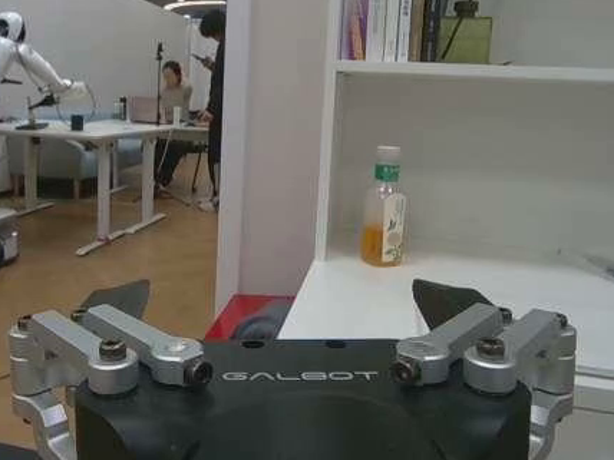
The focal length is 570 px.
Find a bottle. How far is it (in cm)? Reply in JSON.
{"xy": [383, 214], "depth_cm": 94.6}
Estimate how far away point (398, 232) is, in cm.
96.1
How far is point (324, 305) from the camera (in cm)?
78.1
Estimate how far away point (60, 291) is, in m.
2.850
